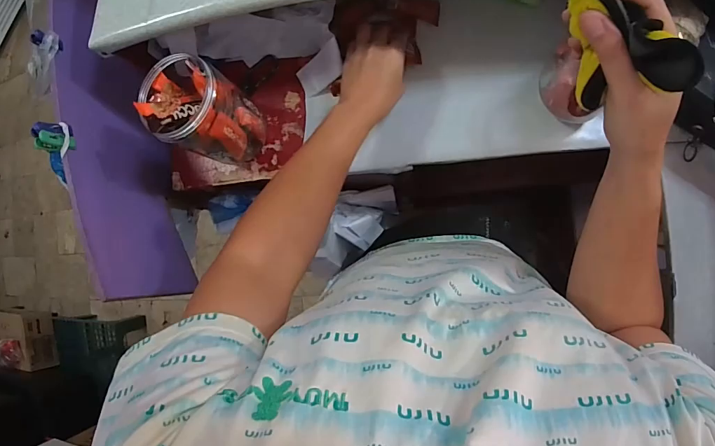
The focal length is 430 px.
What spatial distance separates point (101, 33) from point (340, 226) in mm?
460

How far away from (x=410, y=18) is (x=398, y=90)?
14.6 centimetres

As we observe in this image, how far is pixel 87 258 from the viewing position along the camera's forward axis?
1.276 ft

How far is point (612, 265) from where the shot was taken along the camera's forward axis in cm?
30.3

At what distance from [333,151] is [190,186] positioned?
0.280 meters

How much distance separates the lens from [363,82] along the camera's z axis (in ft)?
1.536

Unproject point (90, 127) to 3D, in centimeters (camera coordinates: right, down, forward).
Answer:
(-34.5, -11.5, 46.6)

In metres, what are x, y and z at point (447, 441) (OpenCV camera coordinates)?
(0.042, 0.110, 0.193)

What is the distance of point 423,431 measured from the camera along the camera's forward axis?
0.193 metres

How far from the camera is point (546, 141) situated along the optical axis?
1.695ft

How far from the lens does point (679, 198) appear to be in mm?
480

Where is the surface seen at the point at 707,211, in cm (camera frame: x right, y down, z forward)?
(50.2, -0.9, 47.3)

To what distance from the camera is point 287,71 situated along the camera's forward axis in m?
0.579

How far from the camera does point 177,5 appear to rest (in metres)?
0.388

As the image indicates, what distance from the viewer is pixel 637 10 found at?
0.189 m
